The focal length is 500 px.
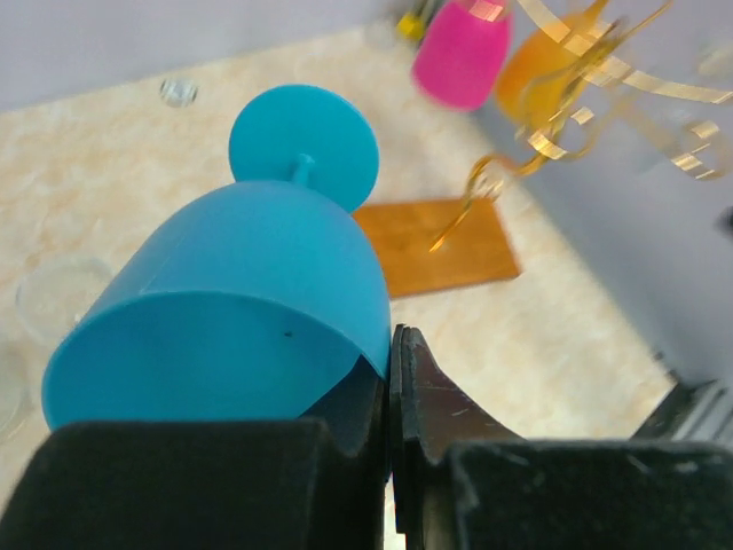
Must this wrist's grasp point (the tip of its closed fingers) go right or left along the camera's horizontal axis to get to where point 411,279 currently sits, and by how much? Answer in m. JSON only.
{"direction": "right", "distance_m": 0.045}

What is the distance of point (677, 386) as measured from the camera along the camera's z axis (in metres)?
0.677

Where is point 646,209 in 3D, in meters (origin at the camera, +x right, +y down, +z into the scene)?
(0.389, -0.091, 0.660)

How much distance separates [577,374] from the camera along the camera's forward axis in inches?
24.70

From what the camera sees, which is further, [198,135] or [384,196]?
[384,196]

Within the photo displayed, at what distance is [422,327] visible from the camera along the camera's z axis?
588 mm

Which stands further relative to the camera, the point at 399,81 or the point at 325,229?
the point at 399,81

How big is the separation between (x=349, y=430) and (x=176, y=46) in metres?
0.648

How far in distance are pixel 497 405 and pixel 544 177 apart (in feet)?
1.175

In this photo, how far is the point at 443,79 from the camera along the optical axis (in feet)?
1.555

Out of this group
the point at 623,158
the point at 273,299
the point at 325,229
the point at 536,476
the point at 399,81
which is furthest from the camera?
the point at 399,81

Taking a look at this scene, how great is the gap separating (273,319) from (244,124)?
0.116 metres

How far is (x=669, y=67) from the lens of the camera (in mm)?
560

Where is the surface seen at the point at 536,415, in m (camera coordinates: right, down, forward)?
(0.206, 0.170, 0.586)

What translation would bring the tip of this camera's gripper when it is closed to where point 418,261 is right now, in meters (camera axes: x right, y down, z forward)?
(0.055, -0.035, 0.451)

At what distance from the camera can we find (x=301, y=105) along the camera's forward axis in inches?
9.20

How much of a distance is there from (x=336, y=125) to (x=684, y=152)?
0.545m

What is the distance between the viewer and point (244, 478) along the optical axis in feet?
0.108

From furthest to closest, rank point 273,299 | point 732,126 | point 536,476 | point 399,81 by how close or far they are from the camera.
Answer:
1. point 399,81
2. point 732,126
3. point 273,299
4. point 536,476

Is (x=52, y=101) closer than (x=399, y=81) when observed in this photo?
Yes

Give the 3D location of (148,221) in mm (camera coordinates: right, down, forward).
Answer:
(-232, -57, 543)

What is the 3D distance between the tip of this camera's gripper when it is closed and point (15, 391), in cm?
38.0

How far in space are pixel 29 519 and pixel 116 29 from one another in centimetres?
63.0

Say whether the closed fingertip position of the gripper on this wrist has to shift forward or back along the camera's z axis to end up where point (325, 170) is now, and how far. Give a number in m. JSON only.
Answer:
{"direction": "forward", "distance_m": 0.101}

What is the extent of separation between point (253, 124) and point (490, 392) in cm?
44.9

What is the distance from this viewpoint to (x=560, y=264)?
69.3 cm

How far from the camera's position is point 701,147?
0.569 m
